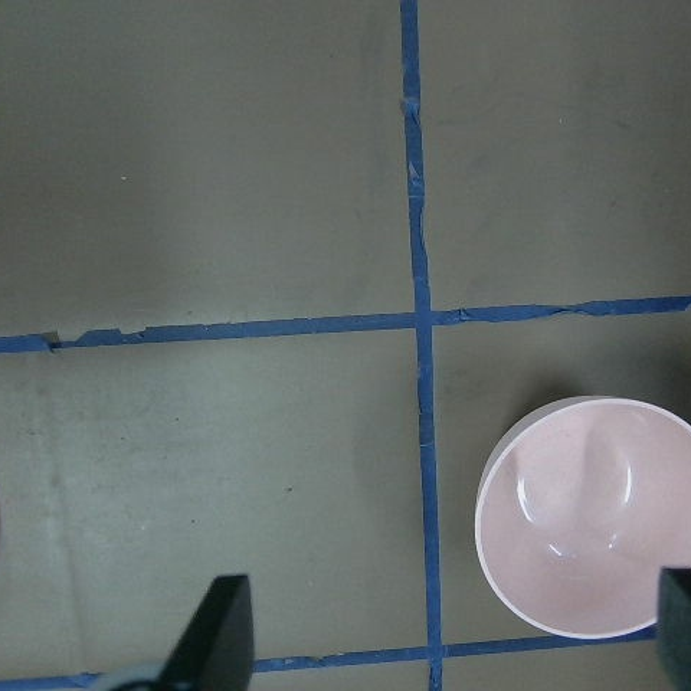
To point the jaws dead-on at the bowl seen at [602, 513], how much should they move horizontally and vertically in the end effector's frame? right by 4.9 inches and down by 3.3 inches
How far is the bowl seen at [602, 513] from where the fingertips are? ~12.7 inches
